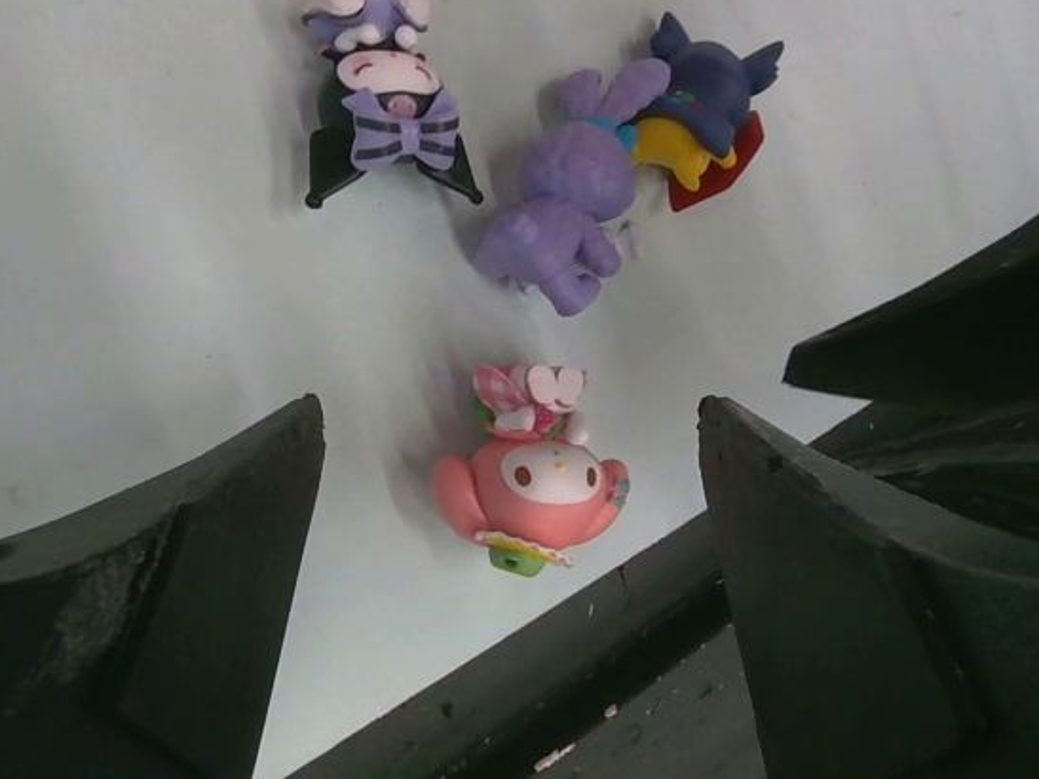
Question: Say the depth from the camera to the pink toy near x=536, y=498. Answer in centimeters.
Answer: 20.0 cm.

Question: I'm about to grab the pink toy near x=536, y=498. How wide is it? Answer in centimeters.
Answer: 3.8 cm.

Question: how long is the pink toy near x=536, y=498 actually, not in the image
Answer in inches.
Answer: 2.1 in.

